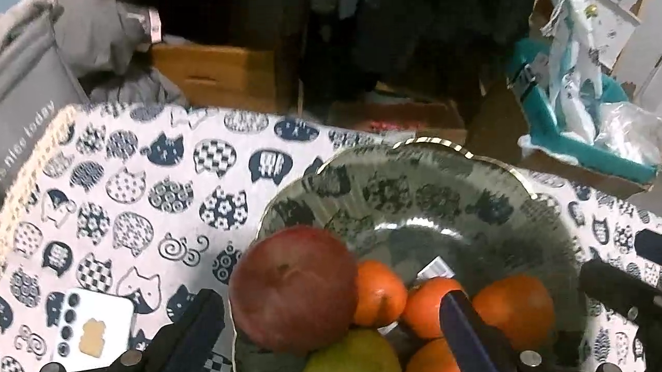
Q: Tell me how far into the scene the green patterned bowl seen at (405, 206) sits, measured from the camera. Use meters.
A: ~0.261 m
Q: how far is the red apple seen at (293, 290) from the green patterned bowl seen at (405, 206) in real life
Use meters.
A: ~0.145 m
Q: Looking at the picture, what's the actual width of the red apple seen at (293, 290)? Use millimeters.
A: ~68 mm
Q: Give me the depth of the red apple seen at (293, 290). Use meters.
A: ~0.147 m
